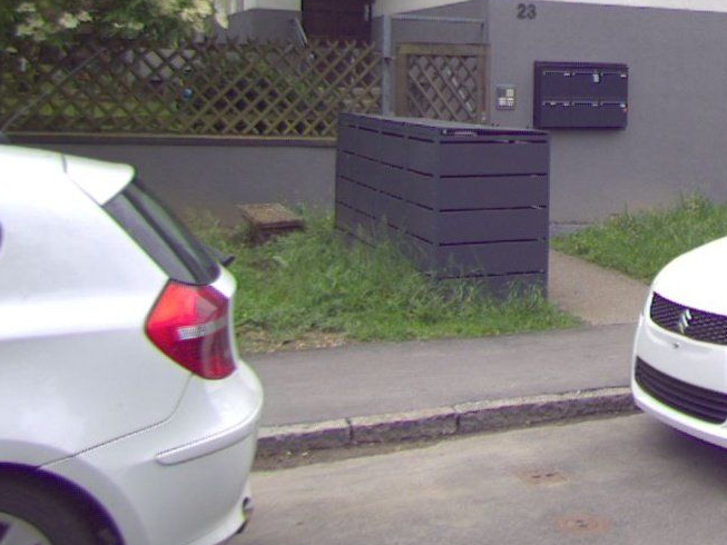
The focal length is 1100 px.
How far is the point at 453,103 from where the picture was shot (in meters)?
11.6

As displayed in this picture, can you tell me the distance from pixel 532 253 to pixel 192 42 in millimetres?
3671

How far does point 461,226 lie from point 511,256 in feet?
1.36

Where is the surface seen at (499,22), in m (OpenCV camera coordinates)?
(1.46, -2.63, 12.00)

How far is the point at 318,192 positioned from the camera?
11.6 m

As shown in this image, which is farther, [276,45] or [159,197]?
[276,45]

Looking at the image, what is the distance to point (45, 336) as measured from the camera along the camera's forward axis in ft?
10.7

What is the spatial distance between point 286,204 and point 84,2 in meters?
2.73

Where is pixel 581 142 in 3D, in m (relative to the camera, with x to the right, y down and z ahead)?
(2.46, -1.39, 12.37)

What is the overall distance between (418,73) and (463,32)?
1188 millimetres

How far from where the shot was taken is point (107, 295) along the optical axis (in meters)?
3.41

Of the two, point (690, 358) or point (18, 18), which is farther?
point (18, 18)

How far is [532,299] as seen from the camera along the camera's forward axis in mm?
7640

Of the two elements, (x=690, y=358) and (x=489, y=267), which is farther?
(x=489, y=267)

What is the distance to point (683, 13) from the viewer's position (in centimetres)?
1266

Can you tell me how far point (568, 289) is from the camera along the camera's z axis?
32.6 feet

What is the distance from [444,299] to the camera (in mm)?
7479

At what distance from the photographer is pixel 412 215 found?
26.1 feet

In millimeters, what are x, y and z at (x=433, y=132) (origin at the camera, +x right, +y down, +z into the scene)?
(840, -1610, 13455)

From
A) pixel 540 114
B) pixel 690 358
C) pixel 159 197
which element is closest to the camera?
pixel 690 358

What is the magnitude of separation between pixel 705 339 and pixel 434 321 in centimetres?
302

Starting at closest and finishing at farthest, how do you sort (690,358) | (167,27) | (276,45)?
(690,358), (167,27), (276,45)

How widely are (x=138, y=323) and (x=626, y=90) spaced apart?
33.2 feet
